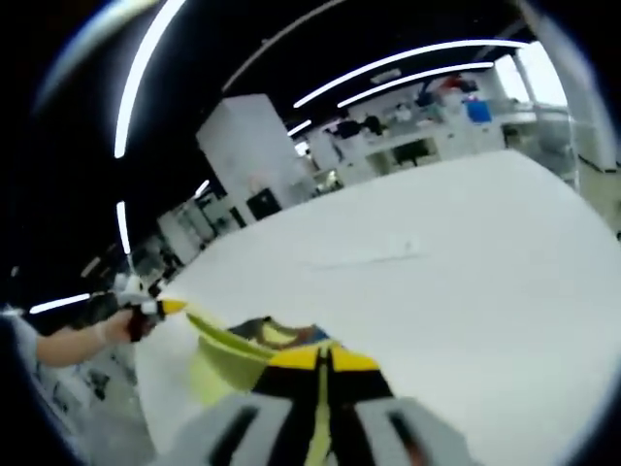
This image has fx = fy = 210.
The point at <348, 161> or the point at <401, 381>: which one is nearer the camera? Answer: The point at <401, 381>
Given the point at <352, 190> and the point at <455, 236>, return the one farther from the camera. Answer: The point at <352, 190>
In the actual world, the point at <352, 190> is how far from the point at <234, 208>? Answer: Roughly 290.5 cm
Now find how far the point at <224, 314> is from the point at <348, 161>. Answer: Roughly 212.7 cm
Which is nearer in depth, the point at <234, 208> or the point at <455, 361>? Answer: The point at <455, 361>
Depth estimate for the point at <224, 314>, please. Answer: Roughly 48.5 cm
